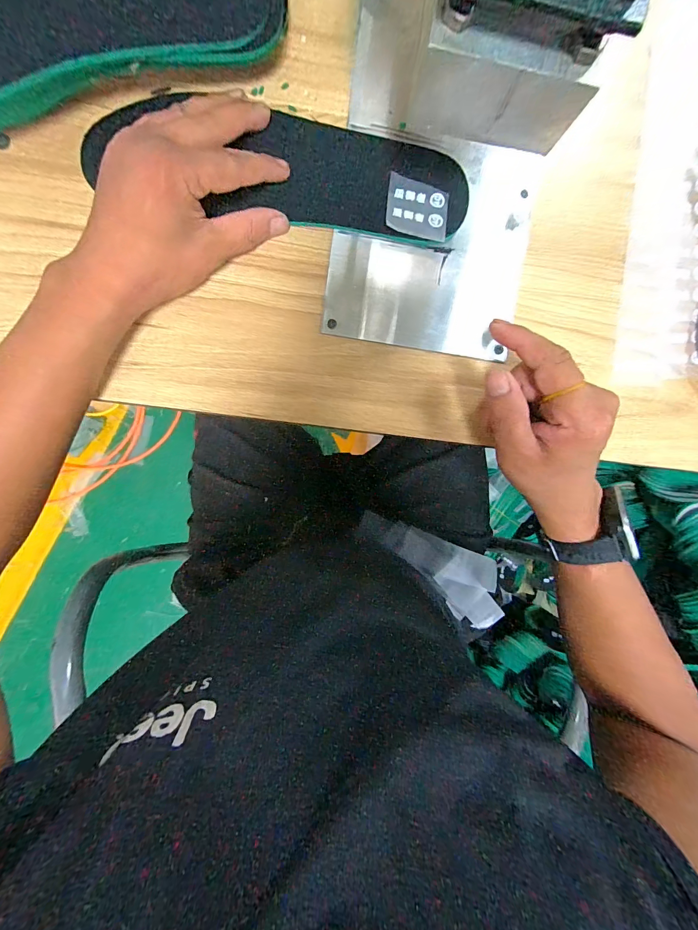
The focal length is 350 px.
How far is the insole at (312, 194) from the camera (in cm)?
23.5
